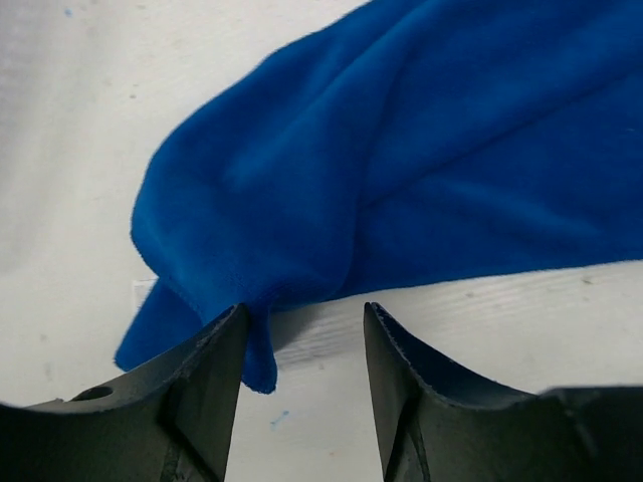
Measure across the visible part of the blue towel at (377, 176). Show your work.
Real span ≈ 14.0 cm
Edges: (324, 29), (416, 285)
Span in the image = √((416 - 324)² + (285 - 29)²) = 272 px
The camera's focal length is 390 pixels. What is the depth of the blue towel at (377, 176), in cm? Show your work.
Depth = focal length · real span / span in the image = 390 · 14.0 / 272 = 20.1 cm
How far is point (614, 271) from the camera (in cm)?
19.3
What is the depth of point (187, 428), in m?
0.079
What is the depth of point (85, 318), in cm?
24.3
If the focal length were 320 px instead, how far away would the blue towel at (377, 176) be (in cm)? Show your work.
Depth = focal length · real span / span in the image = 320 · 14.0 / 272 = 16.5 cm
